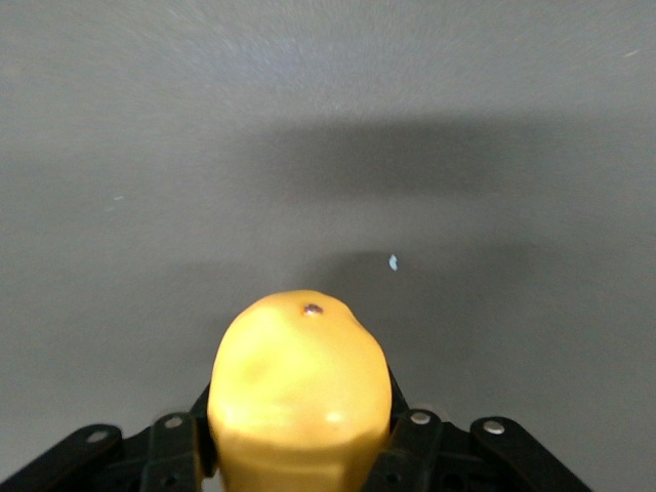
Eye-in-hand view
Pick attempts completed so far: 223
How far is the point at pixel (299, 390) located from the point at (255, 17) in meters?
=> 0.133
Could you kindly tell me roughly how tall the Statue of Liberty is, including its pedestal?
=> About 93 metres
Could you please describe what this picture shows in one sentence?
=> A smooth, rounded yellow object with a small brown spot near its top sits between two black gripper fingers, in front of a plain grey surface.
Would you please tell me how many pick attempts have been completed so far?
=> 223 pick attempts
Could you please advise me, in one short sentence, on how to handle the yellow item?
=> Please hold it gently but securely by its sides, so it isn't squashed or dropped.
Can you tell me which is farther away, the point at pixel (299, 390) or the point at (219, 331)?
=> point at (219, 331)
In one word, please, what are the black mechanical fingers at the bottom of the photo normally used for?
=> Gripping
